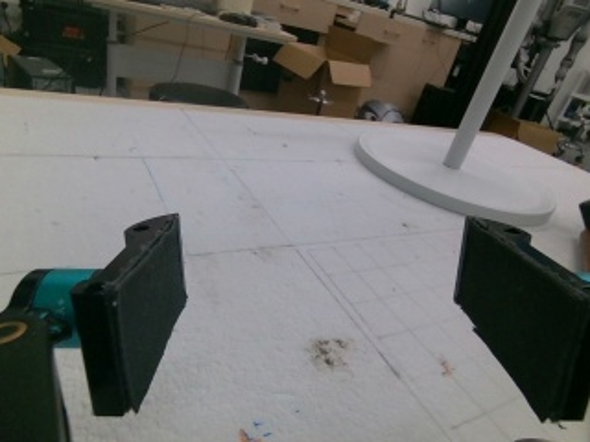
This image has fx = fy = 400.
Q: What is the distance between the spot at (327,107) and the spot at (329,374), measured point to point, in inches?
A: 89 in
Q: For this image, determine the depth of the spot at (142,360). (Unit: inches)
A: 3 in
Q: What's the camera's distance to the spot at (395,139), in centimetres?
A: 48 cm
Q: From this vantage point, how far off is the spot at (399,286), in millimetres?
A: 235 mm
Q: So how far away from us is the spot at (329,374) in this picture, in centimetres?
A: 17 cm
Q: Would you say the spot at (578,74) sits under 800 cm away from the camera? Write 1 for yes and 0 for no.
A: 1
